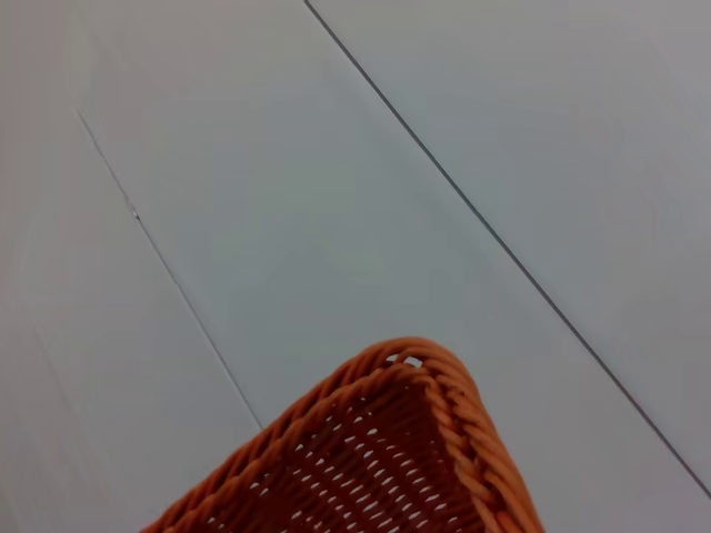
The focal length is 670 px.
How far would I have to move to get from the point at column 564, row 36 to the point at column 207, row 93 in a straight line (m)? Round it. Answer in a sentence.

A straight line from the point at column 564, row 36 to the point at column 207, row 93 would be 0.35 m long.

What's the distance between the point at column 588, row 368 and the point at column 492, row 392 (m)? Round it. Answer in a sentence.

From the point at column 588, row 368 to the point at column 492, row 392 it is 0.07 m.

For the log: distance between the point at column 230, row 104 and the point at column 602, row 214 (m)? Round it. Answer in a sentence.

The actual distance between the point at column 230, row 104 and the point at column 602, row 214 is close to 0.37 m.

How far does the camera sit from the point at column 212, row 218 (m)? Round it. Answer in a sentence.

In this image, the depth of the point at column 212, row 218 is roughly 0.66 m.

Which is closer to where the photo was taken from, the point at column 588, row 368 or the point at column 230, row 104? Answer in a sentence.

In the comparison between the point at column 588, row 368 and the point at column 230, row 104, the closer to the camera is the point at column 588, row 368.

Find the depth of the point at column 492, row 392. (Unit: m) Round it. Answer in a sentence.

The point at column 492, row 392 lies at roughly 0.52 m from the camera.

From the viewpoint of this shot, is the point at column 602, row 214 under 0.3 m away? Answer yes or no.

No

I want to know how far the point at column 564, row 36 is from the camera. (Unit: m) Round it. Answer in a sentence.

The photo places the point at column 564, row 36 at a depth of 0.51 m.

